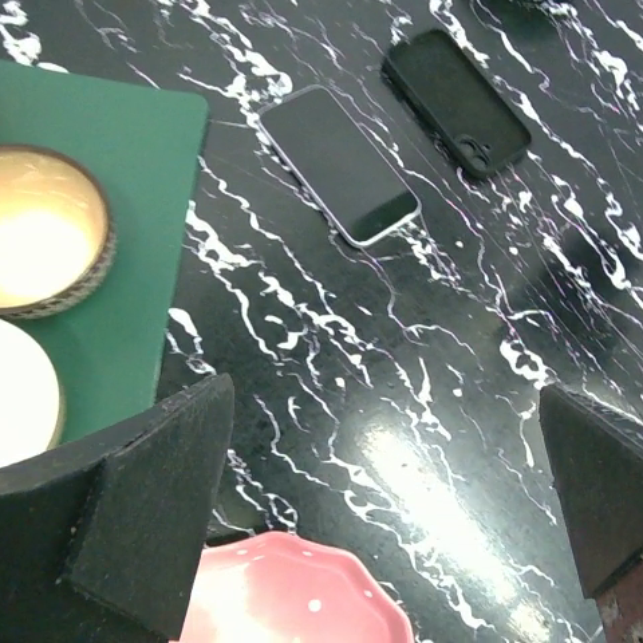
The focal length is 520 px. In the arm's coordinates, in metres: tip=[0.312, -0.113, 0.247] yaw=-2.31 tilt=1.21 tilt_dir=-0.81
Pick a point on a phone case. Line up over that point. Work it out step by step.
Phone case: at (452, 97)
Where the gripper would land: (326, 460)
Offset right in the image ~ 0.096 m
Offset up in the image ~ 0.328 m
Image right, in the arm's axes = (cos(yaw), sin(yaw)) = (cos(-2.31), sin(-2.31)) = (-0.674, -0.739)
Image up, in the arm's axes = (-sin(yaw), cos(yaw)) = (0.739, -0.674)
Move = offset right * image right + offset up * image up = 0.096 * (-0.674, -0.739) + 0.328 * (0.739, -0.674) = (0.178, -0.292) m
Target = tip + move = (0.312, -0.113) + (0.178, -0.292) = (0.490, -0.405) m
Length of the move = sqrt(0.178**2 + (-0.292)**2) = 0.342 m
Lined up to begin with (within 0.02 m)? 0.342 >= 0.02, so no
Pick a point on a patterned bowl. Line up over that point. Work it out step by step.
Patterned bowl: at (40, 240)
Where the gripper would land: (326, 460)
Offset right in the image ~ -0.202 m
Offset up in the image ~ 0.135 m
Image right, in the arm's axes = (cos(yaw), sin(yaw)) = (cos(-2.31), sin(-2.31)) = (-0.674, -0.739)
Image up, in the arm's axes = (-sin(yaw), cos(yaw)) = (0.739, -0.674)
Move = offset right * image right + offset up * image up = -0.202 * (-0.674, -0.739) + 0.135 * (0.739, -0.674) = (0.236, 0.058) m
Target = tip + move = (0.312, -0.113) + (0.236, 0.058) = (0.548, -0.055) m
Length of the move = sqrt(0.236**2 + 0.058**2) = 0.243 m
Lined up to begin with (within 0.02 m)? 0.243 >= 0.02, so no
